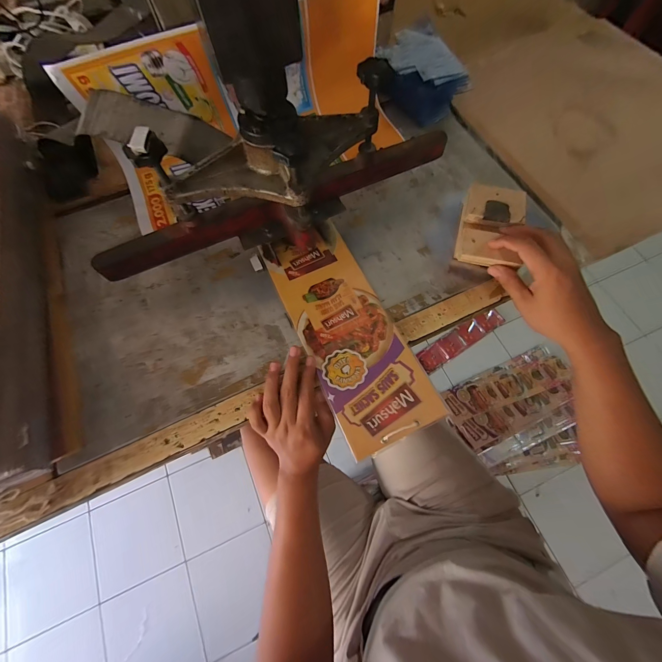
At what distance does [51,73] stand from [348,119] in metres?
0.417

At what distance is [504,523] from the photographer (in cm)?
46.1

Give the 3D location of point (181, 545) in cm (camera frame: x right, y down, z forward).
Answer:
(-55.4, 79.9, 108.9)

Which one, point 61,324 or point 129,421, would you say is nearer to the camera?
point 129,421

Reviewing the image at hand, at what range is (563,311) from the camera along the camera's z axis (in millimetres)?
347

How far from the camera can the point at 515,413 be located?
3.908 feet

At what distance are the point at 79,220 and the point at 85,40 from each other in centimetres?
40.3

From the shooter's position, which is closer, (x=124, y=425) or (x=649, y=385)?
(x=124, y=425)

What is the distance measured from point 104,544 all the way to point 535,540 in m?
1.497

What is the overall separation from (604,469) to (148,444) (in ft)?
1.864

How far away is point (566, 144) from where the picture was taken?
1.681 feet

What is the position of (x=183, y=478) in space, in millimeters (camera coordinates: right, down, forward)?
(-595, 597, 1185)

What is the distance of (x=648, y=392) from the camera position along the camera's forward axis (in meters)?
1.367

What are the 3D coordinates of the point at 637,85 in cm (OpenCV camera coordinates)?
(59.5, -47.6, 56.8)

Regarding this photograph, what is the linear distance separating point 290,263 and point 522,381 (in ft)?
4.076

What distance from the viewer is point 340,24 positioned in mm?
447

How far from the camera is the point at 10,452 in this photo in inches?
11.96

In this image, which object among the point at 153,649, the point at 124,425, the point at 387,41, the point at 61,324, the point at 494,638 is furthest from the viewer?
the point at 153,649

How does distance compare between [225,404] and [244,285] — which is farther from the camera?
[244,285]

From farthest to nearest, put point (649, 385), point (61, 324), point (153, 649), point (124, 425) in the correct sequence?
point (649, 385), point (153, 649), point (61, 324), point (124, 425)

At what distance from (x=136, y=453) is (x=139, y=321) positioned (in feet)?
0.570

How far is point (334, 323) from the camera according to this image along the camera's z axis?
0.400 meters

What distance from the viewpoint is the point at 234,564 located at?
113.6 centimetres
